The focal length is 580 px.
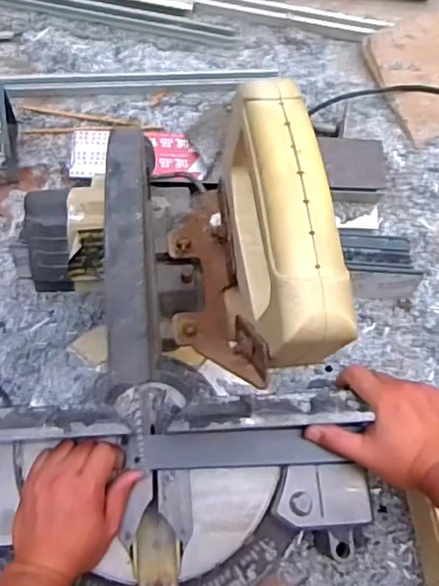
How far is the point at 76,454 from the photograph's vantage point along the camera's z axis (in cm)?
61.8

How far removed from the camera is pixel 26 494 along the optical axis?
61.5 cm

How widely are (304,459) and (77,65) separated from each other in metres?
0.649

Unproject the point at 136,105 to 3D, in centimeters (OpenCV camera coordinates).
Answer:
(-12.5, -27.9, 83.8)

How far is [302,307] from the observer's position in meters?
0.273

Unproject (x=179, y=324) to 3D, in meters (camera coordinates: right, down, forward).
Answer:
(-0.029, 0.021, 0.417)

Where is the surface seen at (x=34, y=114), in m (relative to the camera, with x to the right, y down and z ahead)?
(-0.274, -0.263, 0.823)

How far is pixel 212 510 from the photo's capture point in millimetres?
654

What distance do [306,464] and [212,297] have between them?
323 millimetres

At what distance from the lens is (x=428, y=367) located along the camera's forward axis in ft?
2.595

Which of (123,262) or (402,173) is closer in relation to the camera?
(123,262)

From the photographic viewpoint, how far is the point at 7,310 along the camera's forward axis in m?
0.769

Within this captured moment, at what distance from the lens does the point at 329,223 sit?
289 mm

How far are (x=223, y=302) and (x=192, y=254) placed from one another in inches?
1.76

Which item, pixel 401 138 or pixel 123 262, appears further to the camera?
pixel 401 138

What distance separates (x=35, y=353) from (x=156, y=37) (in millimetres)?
511

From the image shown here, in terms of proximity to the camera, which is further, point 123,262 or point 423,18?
point 423,18

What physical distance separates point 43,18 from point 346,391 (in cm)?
70.9

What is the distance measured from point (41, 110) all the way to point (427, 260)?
59.5cm

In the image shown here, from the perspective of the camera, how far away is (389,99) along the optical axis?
0.866 metres

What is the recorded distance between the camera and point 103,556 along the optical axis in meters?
0.635
